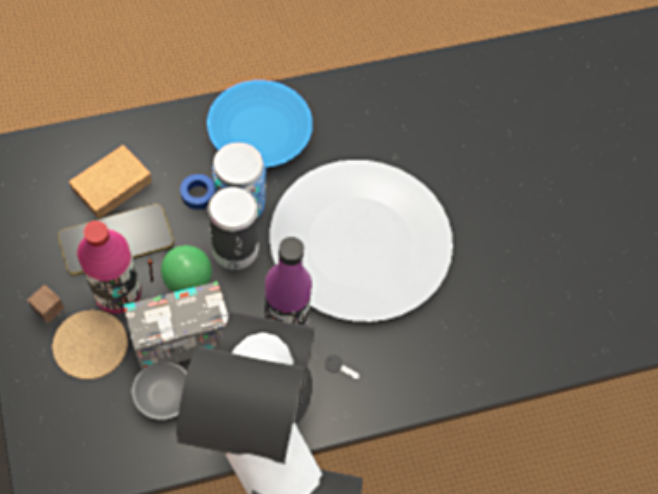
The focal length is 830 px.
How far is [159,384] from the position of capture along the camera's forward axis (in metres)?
1.110

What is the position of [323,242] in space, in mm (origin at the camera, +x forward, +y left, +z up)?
(1234, 9, 6)

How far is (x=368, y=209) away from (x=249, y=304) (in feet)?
0.773

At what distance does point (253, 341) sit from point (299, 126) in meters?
0.483

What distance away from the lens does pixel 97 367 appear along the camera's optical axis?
3.657ft

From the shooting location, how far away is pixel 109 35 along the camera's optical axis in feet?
8.262

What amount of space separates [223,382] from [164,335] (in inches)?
12.85

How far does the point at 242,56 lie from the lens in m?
2.517

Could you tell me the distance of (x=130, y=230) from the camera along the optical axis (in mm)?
1214

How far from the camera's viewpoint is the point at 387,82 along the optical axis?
1388mm

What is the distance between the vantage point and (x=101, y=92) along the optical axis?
2419 millimetres

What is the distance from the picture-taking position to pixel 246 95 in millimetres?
1338

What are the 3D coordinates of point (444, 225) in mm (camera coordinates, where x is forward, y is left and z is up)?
(1247, -169, 30)

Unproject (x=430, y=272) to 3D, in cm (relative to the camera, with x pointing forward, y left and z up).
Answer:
(121.3, -14.5, -3.7)

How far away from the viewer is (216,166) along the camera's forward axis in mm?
1156
